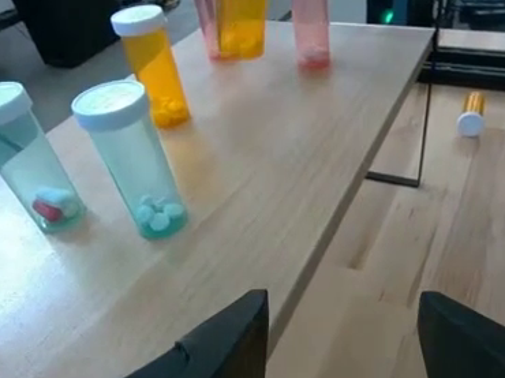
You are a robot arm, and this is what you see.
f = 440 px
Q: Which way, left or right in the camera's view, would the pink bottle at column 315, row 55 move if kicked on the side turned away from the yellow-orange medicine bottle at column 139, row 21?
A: Left.
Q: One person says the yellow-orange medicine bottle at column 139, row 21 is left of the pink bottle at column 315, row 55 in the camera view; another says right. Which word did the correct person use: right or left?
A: Left.
